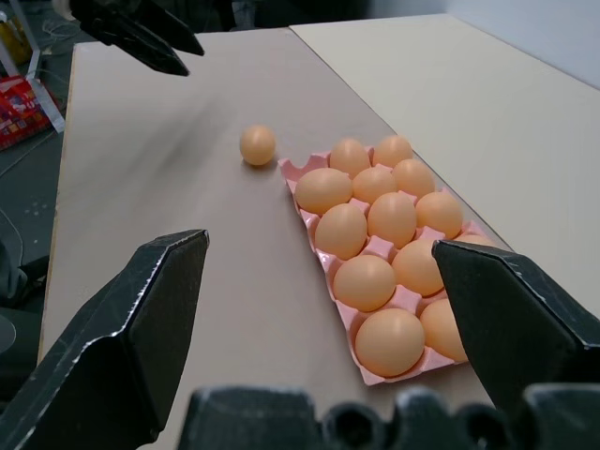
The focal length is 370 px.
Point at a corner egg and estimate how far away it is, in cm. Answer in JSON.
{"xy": [323, 187], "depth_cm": 31.9}
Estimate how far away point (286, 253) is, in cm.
32.5
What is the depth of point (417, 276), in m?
0.265
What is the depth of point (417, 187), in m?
0.340
